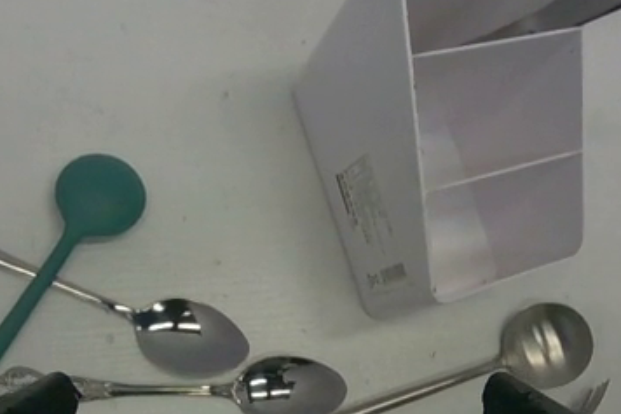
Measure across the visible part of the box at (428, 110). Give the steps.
True size ≈ 14.1 cm
Endpoints: (301, 112), (581, 108)
Size in pixels = √((581 − 301)² + (112 − 108)²) = 280 px
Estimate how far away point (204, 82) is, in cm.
36.1
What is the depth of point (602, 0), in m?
0.291
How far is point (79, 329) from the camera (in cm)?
32.0
